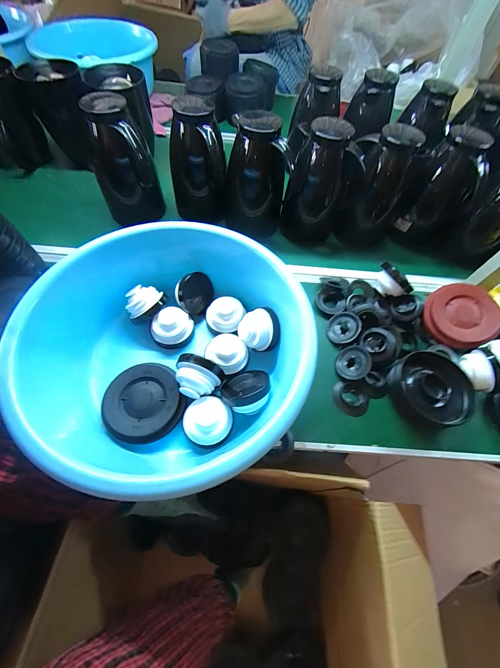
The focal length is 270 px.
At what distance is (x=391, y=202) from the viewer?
566 millimetres

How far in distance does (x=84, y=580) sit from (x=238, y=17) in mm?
1097

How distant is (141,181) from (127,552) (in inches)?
28.57

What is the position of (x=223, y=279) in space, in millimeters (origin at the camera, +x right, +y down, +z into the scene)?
(-48, -100, 485)

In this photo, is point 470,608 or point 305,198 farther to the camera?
point 470,608

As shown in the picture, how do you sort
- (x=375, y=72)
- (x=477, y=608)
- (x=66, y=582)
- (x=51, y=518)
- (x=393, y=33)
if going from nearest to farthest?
1. (x=51, y=518)
2. (x=66, y=582)
3. (x=375, y=72)
4. (x=393, y=33)
5. (x=477, y=608)

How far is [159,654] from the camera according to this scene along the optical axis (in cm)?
28.8

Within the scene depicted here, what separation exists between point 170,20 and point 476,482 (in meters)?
1.478

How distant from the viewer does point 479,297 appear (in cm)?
47.2

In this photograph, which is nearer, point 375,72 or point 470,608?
point 375,72

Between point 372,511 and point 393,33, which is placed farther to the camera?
point 393,33

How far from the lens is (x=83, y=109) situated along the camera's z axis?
40.1 cm

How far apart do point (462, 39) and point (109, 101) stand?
711 millimetres

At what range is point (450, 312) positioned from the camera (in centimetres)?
48.8

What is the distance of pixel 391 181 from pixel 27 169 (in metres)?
0.769

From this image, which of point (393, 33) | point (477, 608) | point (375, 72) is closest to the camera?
point (375, 72)

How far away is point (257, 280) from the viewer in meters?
0.475

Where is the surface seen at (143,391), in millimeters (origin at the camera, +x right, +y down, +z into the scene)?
(-167, 90, 415)

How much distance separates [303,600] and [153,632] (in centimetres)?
45.6

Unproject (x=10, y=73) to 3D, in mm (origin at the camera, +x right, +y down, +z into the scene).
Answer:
(-411, -446, 456)

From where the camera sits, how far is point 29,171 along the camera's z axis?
57.4 cm

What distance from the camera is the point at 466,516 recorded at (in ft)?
2.221

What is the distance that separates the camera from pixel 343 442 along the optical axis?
1.397 ft
